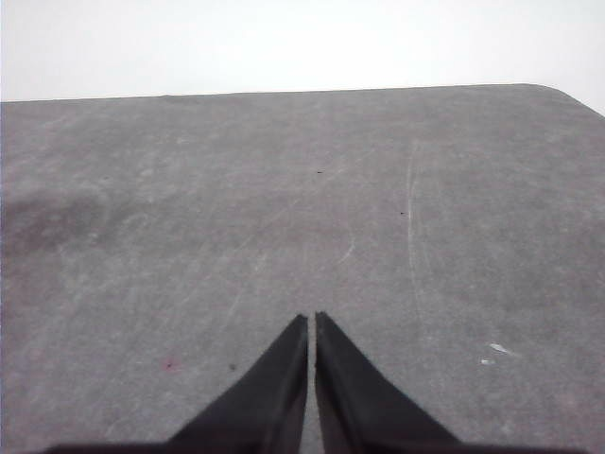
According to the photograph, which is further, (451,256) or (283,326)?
(451,256)

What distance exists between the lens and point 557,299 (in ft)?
0.943

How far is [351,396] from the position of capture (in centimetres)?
7.9

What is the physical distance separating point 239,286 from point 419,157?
271 millimetres

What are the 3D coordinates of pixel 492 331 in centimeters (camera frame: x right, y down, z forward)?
(11.3, 6.5, 26.6)

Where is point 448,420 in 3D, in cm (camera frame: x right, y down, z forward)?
(7.0, 9.9, 21.8)

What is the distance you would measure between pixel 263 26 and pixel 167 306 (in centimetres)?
50.9

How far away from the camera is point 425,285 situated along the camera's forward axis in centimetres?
30.3

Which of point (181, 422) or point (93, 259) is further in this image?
point (93, 259)

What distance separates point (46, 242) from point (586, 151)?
549 mm

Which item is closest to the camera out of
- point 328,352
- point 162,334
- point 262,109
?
point 328,352

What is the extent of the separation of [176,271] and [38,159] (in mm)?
304

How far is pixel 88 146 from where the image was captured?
1.746ft

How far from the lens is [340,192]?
41.8 centimetres

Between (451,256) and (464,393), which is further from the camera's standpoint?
(451,256)

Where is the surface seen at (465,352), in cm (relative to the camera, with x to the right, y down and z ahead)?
(9.1, 7.5, 25.4)

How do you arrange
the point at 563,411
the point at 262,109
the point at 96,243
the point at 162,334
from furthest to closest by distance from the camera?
the point at 262,109, the point at 96,243, the point at 162,334, the point at 563,411

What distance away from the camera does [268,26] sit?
0.653 m

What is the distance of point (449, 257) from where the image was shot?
0.328 metres

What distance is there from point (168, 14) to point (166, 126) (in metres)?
0.188

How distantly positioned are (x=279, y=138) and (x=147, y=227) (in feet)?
0.735

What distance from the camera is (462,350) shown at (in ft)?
0.835

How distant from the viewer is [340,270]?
1.046 ft
